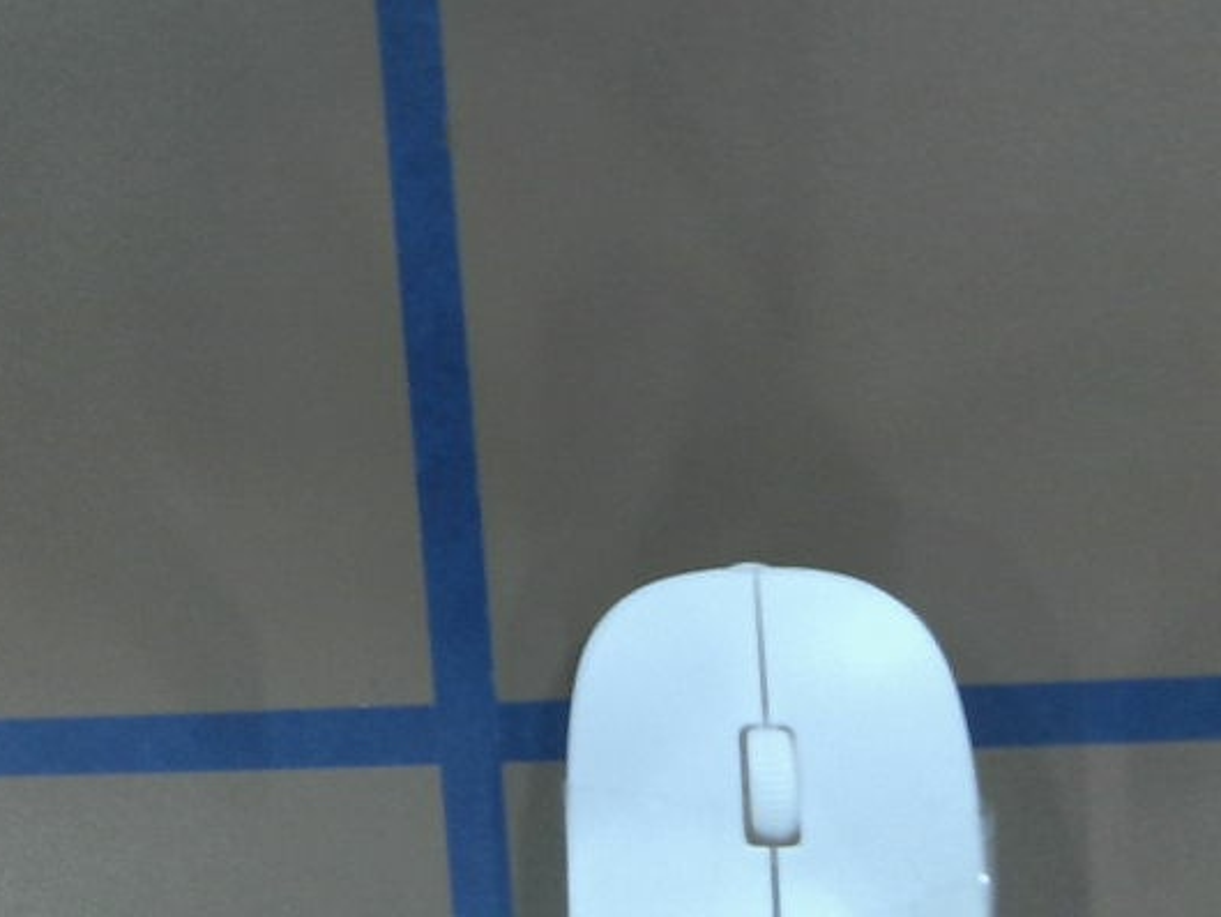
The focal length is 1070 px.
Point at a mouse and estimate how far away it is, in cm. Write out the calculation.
Pixel: (770, 749)
Opposite edges: (567, 740), (968, 740)
Apparent span = 968 - 567 = 401 px
Physical span ≈ 5.3 cm
Distance from the camera = focal length · physical span / apparent span = 1070 · 5.3 / 401 = 14.1 cm
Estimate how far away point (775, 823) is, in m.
0.14
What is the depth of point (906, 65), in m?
0.16
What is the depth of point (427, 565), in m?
0.17
